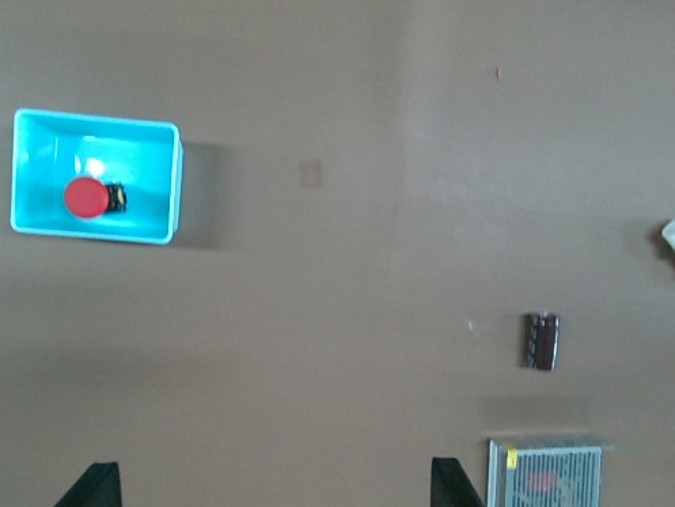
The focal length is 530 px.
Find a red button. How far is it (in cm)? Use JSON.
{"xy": [86, 196], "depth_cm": 47.0}
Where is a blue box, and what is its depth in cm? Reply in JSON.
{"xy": [59, 146], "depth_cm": 53.7}
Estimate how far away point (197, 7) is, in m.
0.534
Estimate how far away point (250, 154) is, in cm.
55.4
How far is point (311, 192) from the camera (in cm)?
56.3
